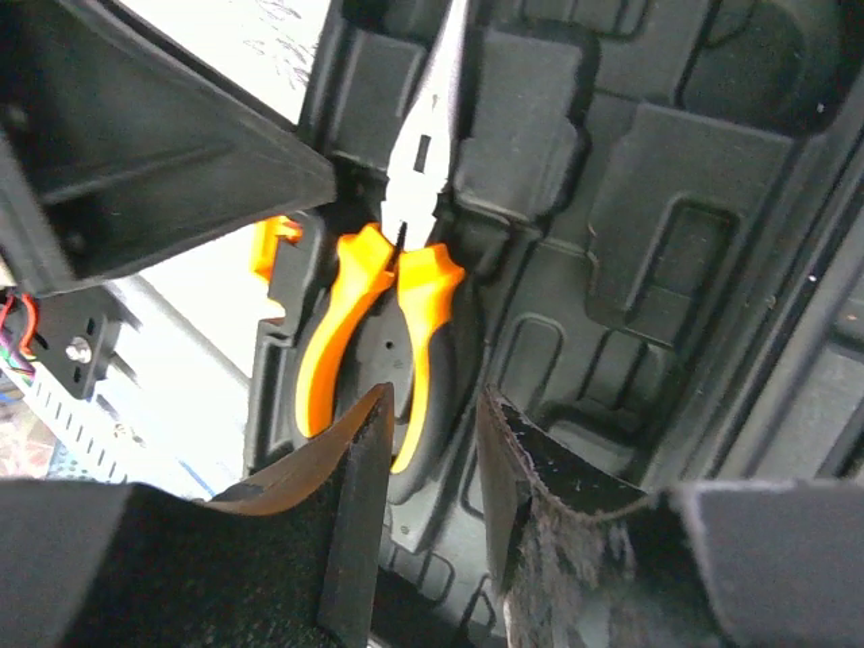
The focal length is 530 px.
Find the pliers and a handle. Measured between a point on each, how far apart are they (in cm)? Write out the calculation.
Pliers: pixel (392, 250), depth ≈ 16.4 cm
Handle: pixel (429, 277), depth ≈ 16.0 cm
Gap in the image plane ≈ 1.5 cm
Depth gap = 16.4 − 16.0 = 0.4 cm
Total distance = √(gap in the image plane² + depth gap²) = √(1.5² + 0.4²) = 1.6 cm
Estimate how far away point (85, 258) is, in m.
0.133
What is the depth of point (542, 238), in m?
0.166
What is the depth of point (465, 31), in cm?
14.6
